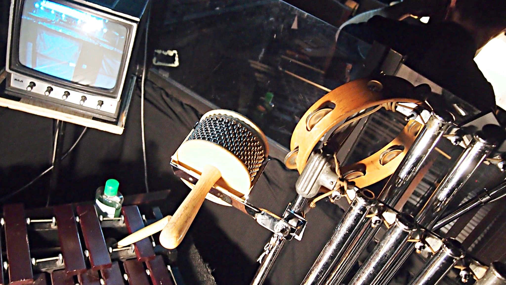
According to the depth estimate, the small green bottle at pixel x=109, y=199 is 1.41 m from the camera.
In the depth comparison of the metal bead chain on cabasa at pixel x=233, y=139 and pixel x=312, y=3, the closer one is the metal bead chain on cabasa at pixel x=233, y=139.
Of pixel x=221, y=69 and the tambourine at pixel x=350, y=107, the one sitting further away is pixel x=221, y=69.
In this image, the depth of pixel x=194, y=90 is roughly 1.76 m.
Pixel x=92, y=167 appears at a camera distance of 1.73 m.
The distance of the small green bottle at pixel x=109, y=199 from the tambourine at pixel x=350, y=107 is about 0.76 m.
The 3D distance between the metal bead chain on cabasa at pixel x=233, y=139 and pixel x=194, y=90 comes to 0.83 m.
